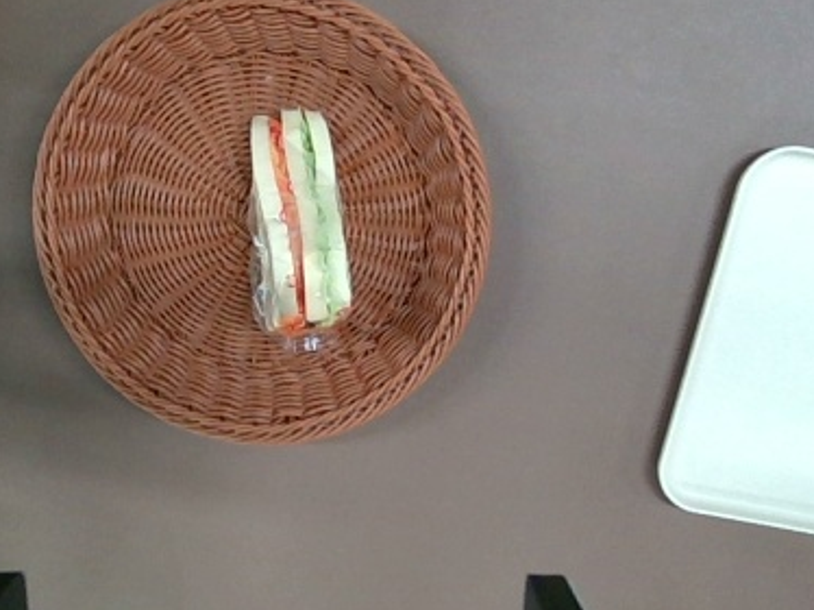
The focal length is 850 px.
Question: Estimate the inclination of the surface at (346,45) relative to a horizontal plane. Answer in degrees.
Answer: 58

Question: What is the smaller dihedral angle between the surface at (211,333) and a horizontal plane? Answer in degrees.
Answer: 12

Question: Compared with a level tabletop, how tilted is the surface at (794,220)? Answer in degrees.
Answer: 0

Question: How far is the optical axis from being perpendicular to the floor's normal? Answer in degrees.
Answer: 78

